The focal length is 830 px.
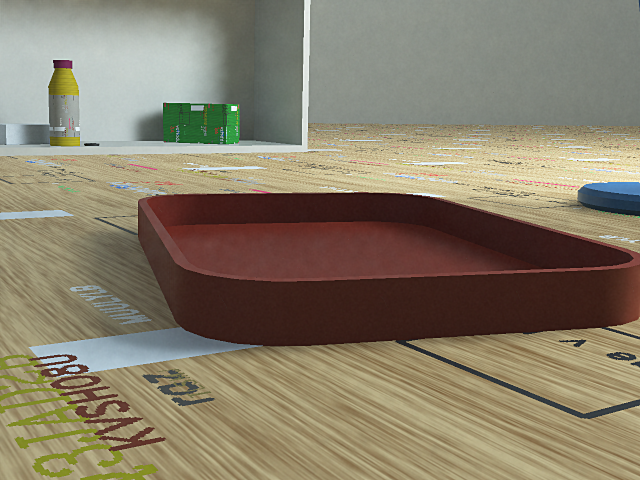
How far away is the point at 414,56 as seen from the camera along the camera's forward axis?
438.0 centimetres

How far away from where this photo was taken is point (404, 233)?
0.566 metres

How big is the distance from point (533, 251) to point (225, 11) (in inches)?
51.70

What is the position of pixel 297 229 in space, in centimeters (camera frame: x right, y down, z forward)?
(-1.6, -0.7, 57.4)

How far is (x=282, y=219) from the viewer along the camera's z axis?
1.977 ft

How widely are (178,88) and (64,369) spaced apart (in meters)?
1.404

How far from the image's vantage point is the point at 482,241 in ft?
1.706

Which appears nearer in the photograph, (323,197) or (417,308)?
(417,308)

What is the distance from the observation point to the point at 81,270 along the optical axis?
17.10 inches

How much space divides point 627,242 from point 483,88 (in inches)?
167.31

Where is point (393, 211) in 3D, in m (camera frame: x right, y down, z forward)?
(0.055, -0.021, 0.618)

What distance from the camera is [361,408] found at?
0.245 m

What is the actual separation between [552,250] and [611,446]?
0.762 ft

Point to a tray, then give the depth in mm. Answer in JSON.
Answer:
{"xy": [374, 249], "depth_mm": 500}

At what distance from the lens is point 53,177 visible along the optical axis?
3.109 ft

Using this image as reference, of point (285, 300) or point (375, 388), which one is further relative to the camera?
point (285, 300)

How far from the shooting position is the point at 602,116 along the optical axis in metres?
5.235

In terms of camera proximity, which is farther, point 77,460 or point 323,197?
point 323,197
